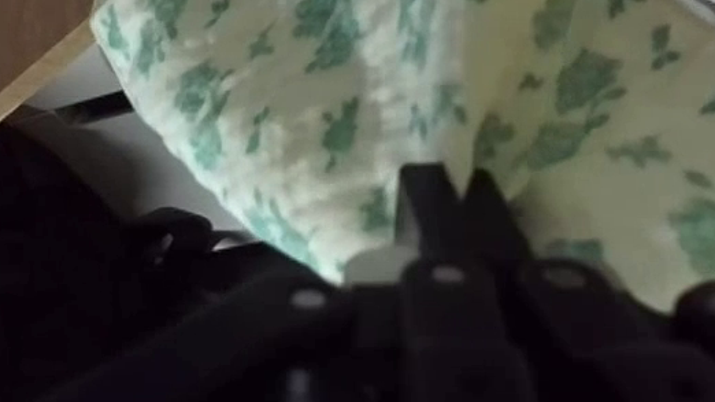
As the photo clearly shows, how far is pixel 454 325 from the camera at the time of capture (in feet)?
0.383

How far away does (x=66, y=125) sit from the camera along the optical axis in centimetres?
69.8

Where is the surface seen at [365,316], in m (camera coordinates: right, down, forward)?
(0.001, 0.014, 0.129)

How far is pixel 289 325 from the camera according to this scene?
0.116 metres

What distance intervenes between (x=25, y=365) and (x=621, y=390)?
592mm

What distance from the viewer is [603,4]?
190 mm

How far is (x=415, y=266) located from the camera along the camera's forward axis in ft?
0.437

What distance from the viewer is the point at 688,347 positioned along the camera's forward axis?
0.362 ft

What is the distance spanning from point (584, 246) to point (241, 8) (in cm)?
8.8

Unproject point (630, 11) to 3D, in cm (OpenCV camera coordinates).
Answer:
(5.0, -3.5, 18.9)

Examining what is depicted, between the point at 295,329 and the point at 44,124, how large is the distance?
62.6 centimetres

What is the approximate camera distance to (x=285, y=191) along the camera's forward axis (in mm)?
188

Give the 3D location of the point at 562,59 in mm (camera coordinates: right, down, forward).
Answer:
(37, -26, 184)

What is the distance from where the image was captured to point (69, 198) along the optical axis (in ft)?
2.305

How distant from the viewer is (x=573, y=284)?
0.428ft

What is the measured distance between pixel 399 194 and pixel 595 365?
59 mm
